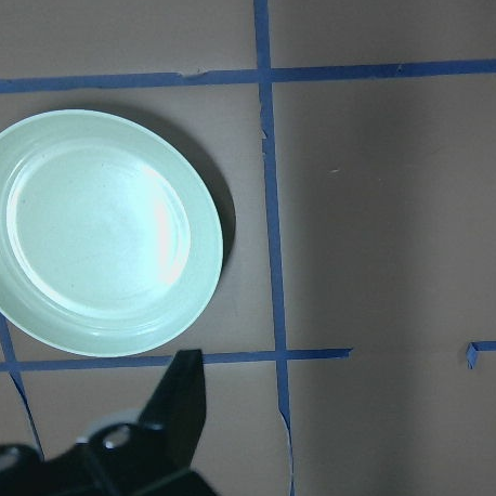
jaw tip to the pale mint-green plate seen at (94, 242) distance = 12 inches
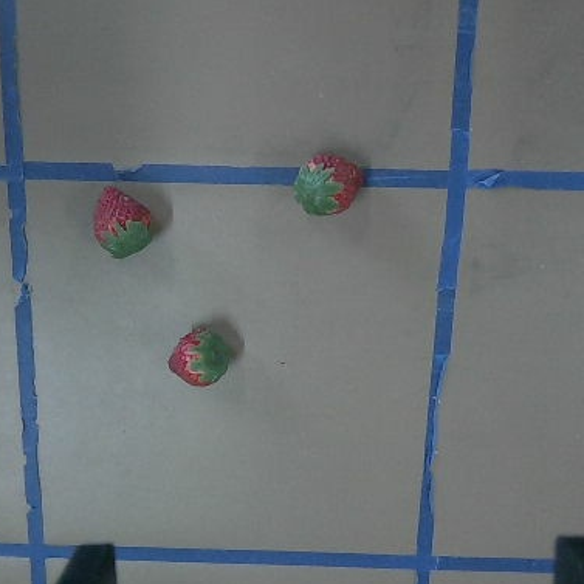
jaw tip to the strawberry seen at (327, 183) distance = 9 inches
